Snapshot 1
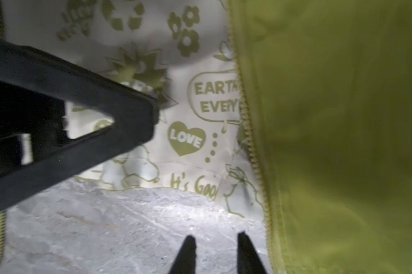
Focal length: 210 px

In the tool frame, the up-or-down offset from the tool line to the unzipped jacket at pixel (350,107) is 4 cm up.
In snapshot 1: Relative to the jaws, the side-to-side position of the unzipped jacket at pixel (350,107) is 8 cm to the right.
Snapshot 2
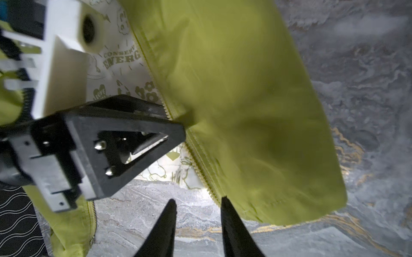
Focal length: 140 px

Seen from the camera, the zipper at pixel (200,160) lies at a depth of 15 cm.
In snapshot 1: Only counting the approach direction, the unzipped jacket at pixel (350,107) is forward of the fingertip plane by 6 cm.
